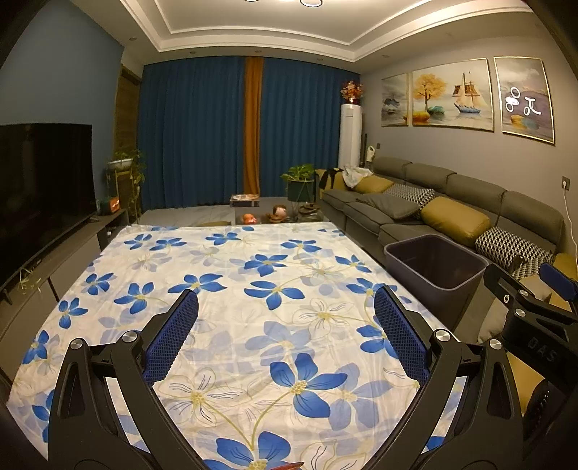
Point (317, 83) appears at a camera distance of 301.6 cm.
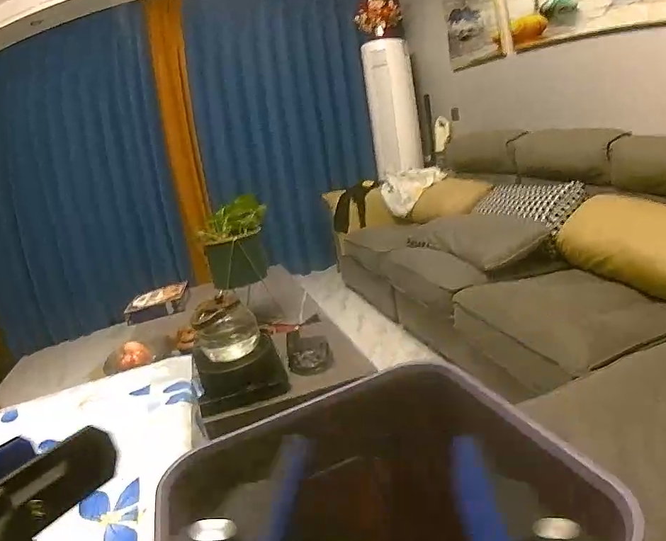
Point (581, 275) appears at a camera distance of 137.5 cm.
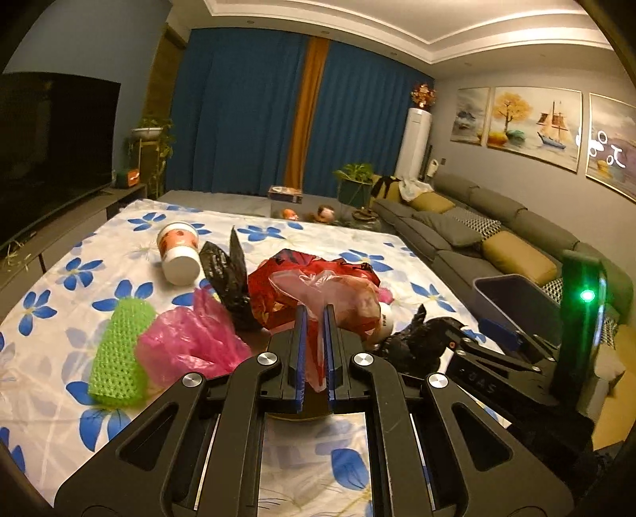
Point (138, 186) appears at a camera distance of 156.8 cm.
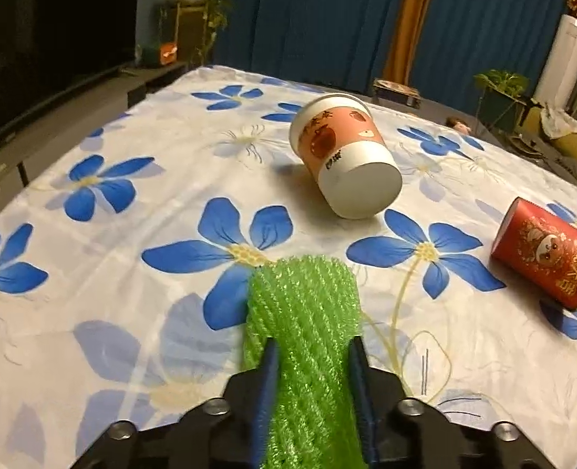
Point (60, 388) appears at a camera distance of 10.7 cm.
